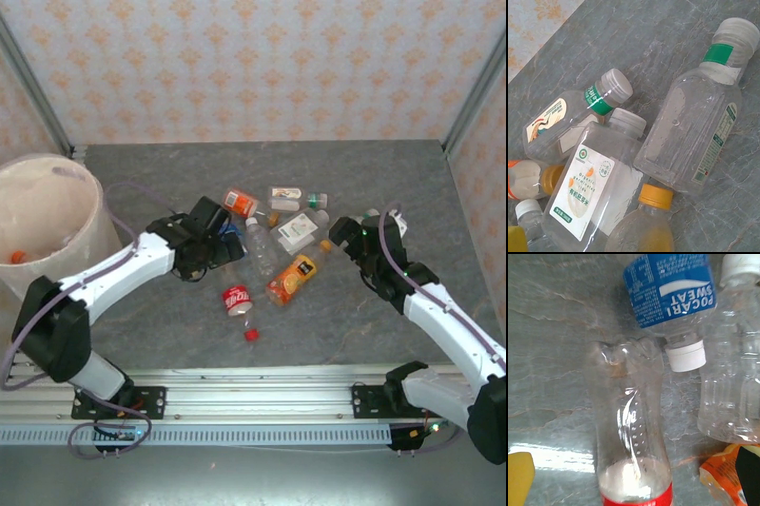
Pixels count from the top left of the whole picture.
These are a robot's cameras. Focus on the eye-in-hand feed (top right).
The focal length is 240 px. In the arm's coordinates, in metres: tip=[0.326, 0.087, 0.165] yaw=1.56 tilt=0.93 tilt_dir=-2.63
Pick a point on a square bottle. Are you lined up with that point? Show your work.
Square bottle: pixel (700, 123)
Spot straight below the gripper: (741, 229)
Error right in the image ≈ -0.010 m
Error up in the image ≈ 0.083 m
Image right, in the arm's axes = (cos(yaw), sin(yaw)) = (cos(1.56), sin(1.56)) = (0.011, 1.000)
Image up, in the arm's axes = (-sin(yaw), cos(yaw)) = (-1.000, 0.011)
Move = error right × image right + error up × image up = -0.010 × (0.011, 1.000) + 0.083 × (-1.000, 0.011) = (-0.083, -0.009) m
Target = tip + move = (0.326, 0.087) + (-0.083, -0.009) = (0.243, 0.078) m
Distance to move = √((-0.083)² + (-0.009)²) = 0.083 m
Lined up (within 0.02 m)? 0.083 ≥ 0.02, so no
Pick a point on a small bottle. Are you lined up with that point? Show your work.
Small bottle: pixel (575, 111)
Spot straight below the gripper: (741, 229)
Error right in the image ≈ -0.163 m
Error up in the image ≈ 0.135 m
Image right, in the arm's axes = (cos(yaw), sin(yaw)) = (cos(1.56), sin(1.56)) = (0.011, 1.000)
Image up, in the arm's axes = (-sin(yaw), cos(yaw)) = (-1.000, 0.011)
Move = error right × image right + error up × image up = -0.163 × (0.011, 1.000) + 0.135 × (-1.000, 0.011) = (-0.137, -0.162) m
Target = tip + move = (0.326, 0.087) + (-0.137, -0.162) = (0.189, -0.075) m
Distance to move = √((-0.137)² + (-0.162)²) = 0.212 m
Lined up (within 0.02 m)? 0.212 ≥ 0.02, so no
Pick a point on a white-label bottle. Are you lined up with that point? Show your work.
White-label bottle: pixel (594, 186)
Spot straight below the gripper: (741, 229)
Error right in the image ≈ -0.127 m
Error up in the image ≈ 0.043 m
Image right, in the arm's axes = (cos(yaw), sin(yaw)) = (cos(1.56), sin(1.56)) = (0.011, 1.000)
Image up, in the arm's axes = (-sin(yaw), cos(yaw)) = (-1.000, 0.011)
Move = error right × image right + error up × image up = -0.127 × (0.011, 1.000) + 0.043 × (-1.000, 0.011) = (-0.044, -0.127) m
Target = tip + move = (0.326, 0.087) + (-0.044, -0.127) = (0.282, -0.040) m
Distance to move = √((-0.044)² + (-0.127)²) = 0.134 m
Lined up (within 0.02 m)? 0.134 ≥ 0.02, so no
